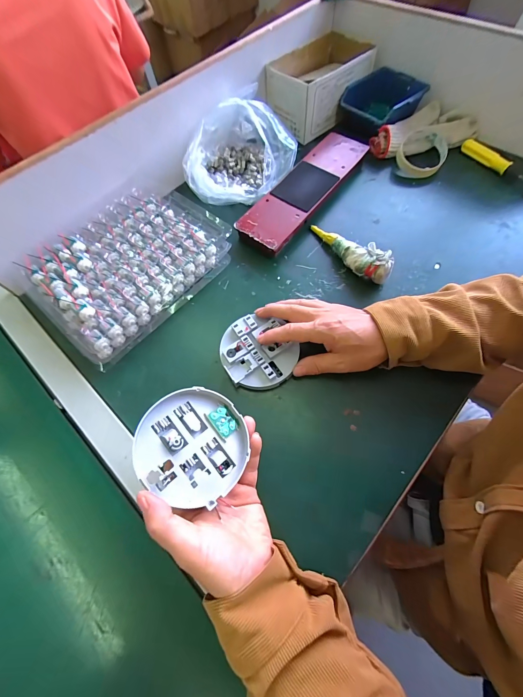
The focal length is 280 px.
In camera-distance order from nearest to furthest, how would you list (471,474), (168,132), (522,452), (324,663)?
(324,663) < (522,452) < (471,474) < (168,132)

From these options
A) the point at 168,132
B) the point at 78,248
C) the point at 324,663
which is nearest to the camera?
the point at 324,663

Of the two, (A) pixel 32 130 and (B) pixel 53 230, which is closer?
(B) pixel 53 230

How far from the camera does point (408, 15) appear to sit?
478mm

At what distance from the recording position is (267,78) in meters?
0.506

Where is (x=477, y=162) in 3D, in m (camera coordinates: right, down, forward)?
(0.395, -0.341, 0.509)

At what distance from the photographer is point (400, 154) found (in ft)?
1.646

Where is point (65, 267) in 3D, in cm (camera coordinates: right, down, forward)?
(-27.1, -11.2, 38.3)

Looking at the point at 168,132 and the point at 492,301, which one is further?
the point at 168,132

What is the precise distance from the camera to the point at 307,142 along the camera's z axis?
0.566 meters

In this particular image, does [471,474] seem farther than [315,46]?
No

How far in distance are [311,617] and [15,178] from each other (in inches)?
22.73

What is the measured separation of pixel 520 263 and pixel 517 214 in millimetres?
109

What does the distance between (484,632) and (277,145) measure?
28.72 inches

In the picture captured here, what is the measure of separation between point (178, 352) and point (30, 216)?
0.279 metres

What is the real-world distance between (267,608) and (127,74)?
2.891 feet

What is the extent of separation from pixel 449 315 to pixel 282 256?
0.249 m

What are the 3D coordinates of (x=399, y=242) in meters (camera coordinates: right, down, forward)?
(0.222, -0.171, 0.448)

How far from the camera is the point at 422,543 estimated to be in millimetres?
389

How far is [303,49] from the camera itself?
530mm

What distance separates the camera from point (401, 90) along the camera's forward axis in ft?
1.807

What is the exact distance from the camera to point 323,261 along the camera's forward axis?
0.438 metres

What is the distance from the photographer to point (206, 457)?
0.888ft
